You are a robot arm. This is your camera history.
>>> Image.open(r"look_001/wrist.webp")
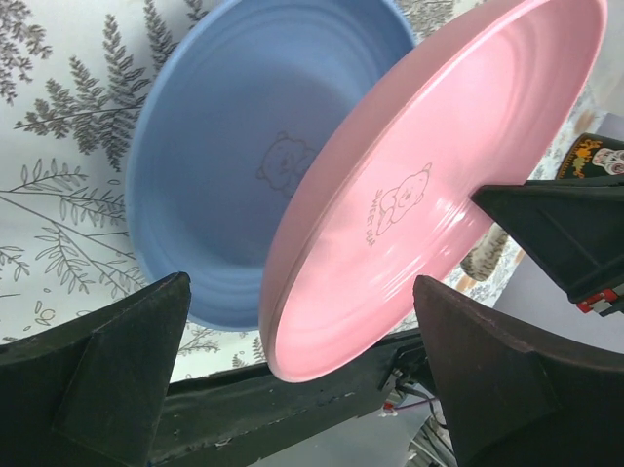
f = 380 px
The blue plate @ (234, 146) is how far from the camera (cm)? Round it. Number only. 20
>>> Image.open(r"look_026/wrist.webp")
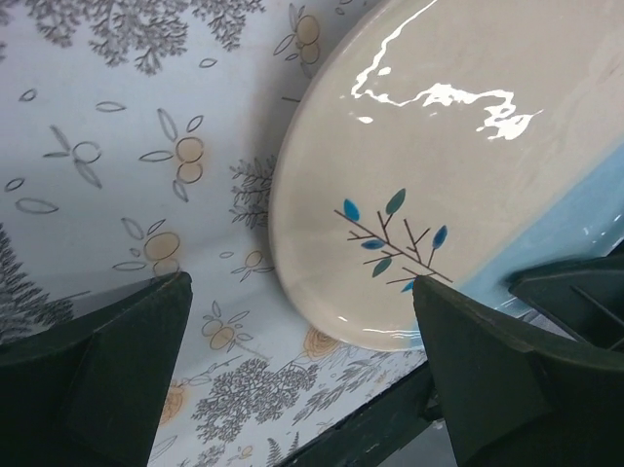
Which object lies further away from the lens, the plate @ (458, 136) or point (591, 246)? point (591, 246)
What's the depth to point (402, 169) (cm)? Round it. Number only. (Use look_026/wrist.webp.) 17
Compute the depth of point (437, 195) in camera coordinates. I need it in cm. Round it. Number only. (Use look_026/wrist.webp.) 18
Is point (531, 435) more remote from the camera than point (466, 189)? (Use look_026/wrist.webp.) no
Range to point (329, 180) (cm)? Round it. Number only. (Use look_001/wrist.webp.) 10
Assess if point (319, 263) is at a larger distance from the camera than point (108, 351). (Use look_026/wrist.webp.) yes
